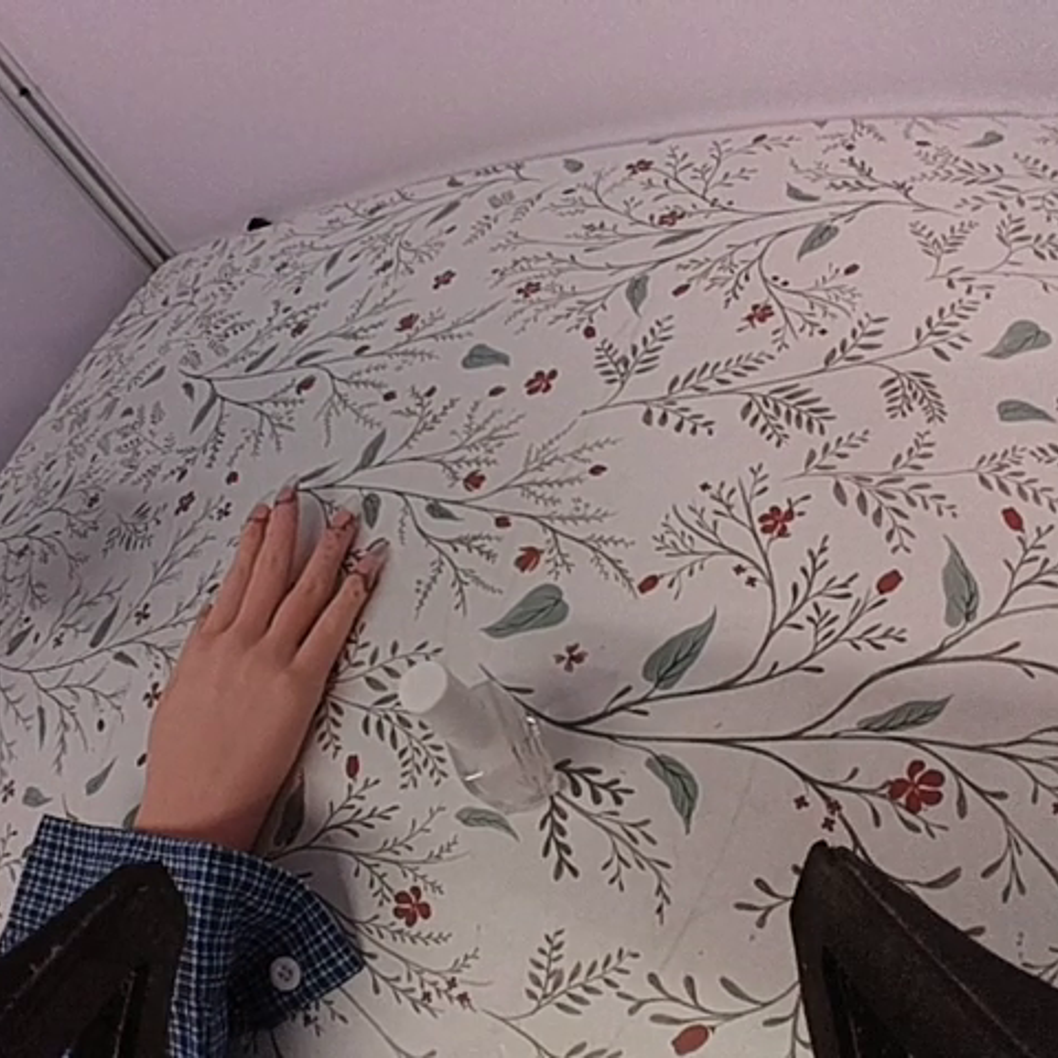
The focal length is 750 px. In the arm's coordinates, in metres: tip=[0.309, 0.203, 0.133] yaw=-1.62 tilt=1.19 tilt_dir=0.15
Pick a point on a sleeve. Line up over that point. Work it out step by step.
Sleeve: at (265, 953)
Where the gripper would land: (681, 970)
Gap right in the picture ~ -0.141 m
Gap up in the picture ~ 0.013 m
Picture right, in the arm's axes = (cos(yaw), sin(yaw)) = (cos(-1.62), sin(-1.62)) = (-0.049, -0.999)
Picture up, in the arm's axes = (-sin(yaw), cos(yaw)) = (0.999, -0.049)
Move = gap right * picture right + gap up * picture up = -0.141 * (-0.049, -0.999) + 0.013 * (0.999, -0.049) = (0.020, 0.140) m
Goal = tip + move = (0.309, 0.203) + (0.020, 0.140) = (0.329, 0.343) m
Distance to move = sqrt(0.020**2 + 0.140**2) = 0.141 m
Lined up already (within 0.02 m)? 0.141 >= 0.02, so no
